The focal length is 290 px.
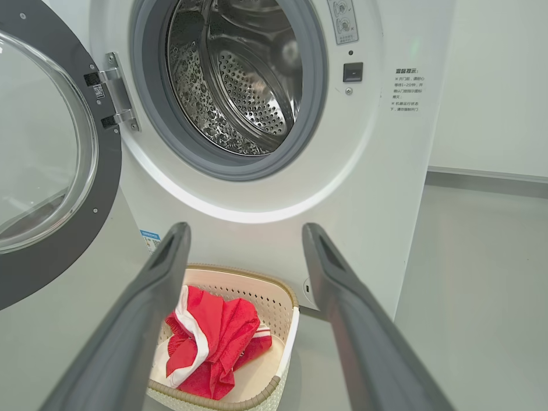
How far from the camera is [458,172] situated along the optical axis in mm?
866

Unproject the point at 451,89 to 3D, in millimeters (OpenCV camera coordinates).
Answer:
(429, -282, 746)

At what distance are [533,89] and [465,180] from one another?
0.983 feet

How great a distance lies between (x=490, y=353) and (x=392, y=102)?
1.412 feet

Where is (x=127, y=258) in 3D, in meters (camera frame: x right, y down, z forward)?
(-0.395, 0.146, 0.730)

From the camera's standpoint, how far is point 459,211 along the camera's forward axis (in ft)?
2.623

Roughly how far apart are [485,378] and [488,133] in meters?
0.588

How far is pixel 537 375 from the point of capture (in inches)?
17.35

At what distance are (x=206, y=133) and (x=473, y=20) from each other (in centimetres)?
64.0

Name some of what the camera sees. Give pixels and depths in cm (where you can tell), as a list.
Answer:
- pale wall (521, 83): 69.0 cm
- steel drum (241, 78)

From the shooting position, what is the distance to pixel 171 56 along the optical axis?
0.420 m

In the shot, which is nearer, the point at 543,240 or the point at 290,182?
the point at 290,182

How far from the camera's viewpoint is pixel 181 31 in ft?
1.338

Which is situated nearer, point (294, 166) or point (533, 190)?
point (294, 166)

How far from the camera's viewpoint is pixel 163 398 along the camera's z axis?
0.362 metres

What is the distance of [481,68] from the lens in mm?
701

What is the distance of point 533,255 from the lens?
647 millimetres

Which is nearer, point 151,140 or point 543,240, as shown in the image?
point 151,140
